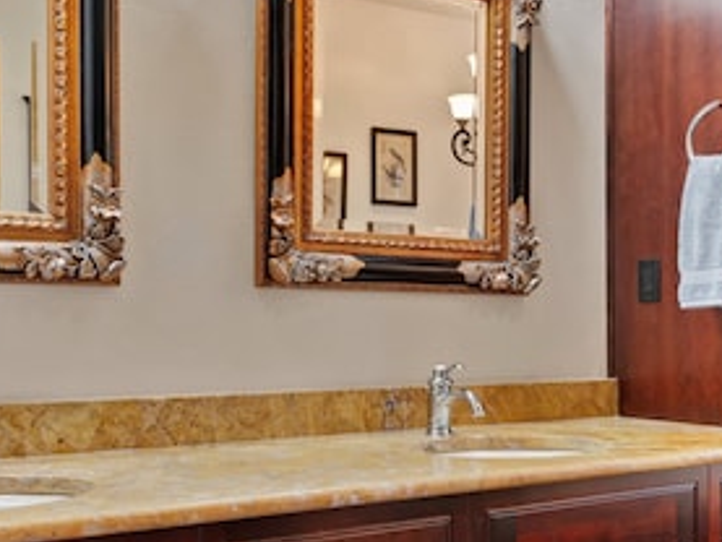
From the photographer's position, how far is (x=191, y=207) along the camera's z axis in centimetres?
199

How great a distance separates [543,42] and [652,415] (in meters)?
1.00

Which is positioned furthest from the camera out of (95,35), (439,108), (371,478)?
(439,108)

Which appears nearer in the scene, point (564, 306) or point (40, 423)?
point (40, 423)

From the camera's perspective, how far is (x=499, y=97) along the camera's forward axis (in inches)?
94.2

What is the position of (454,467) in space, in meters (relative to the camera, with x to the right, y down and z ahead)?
(0.16, 0.35, 1.67)

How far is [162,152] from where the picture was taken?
1959 mm

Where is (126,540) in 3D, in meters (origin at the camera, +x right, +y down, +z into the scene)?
(-0.32, 0.37, 1.31)

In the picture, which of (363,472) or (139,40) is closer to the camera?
(363,472)

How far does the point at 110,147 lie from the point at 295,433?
702 millimetres

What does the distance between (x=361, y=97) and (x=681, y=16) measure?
88 cm

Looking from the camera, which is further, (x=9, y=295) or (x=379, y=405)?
(x=379, y=405)

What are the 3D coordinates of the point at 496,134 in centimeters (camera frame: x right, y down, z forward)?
(34, -34, 238)

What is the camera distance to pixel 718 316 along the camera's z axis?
2325 millimetres

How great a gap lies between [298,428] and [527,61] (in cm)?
109

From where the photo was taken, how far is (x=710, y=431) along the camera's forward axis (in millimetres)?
2237

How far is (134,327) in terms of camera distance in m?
1.91

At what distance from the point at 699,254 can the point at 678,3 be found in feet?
2.20

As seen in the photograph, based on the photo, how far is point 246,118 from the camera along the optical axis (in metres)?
2.05

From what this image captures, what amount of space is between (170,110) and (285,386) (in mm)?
624

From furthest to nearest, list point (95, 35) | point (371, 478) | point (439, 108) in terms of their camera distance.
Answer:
point (439, 108), point (95, 35), point (371, 478)

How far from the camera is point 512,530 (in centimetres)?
165

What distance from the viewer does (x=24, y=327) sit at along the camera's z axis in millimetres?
1808
